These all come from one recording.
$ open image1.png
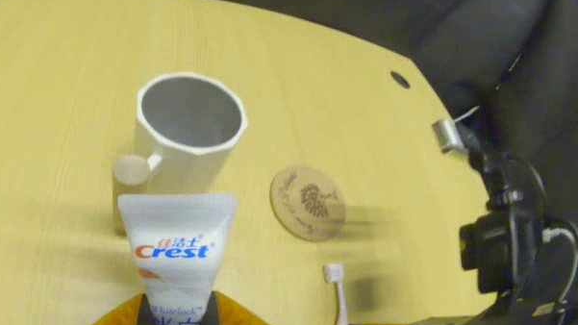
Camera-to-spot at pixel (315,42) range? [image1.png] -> Roughly 663 mm from the viewpoint.
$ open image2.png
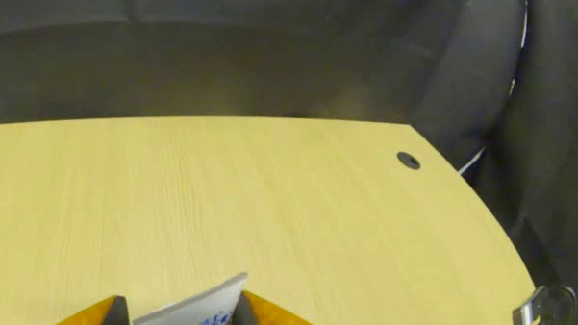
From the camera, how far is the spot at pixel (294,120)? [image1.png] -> Around 447 mm.
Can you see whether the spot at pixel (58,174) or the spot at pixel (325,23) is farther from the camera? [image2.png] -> The spot at pixel (325,23) is more distant.
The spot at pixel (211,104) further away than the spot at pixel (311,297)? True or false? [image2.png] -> True.
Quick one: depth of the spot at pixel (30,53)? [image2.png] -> Maybe 376 mm.
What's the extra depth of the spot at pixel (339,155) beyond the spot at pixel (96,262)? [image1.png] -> Around 231 mm deeper.
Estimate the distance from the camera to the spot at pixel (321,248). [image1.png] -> Maybe 332 mm.
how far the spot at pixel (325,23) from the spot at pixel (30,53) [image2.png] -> Around 581 mm, point to point.
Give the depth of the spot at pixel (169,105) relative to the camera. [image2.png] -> I'd estimate 555 mm.
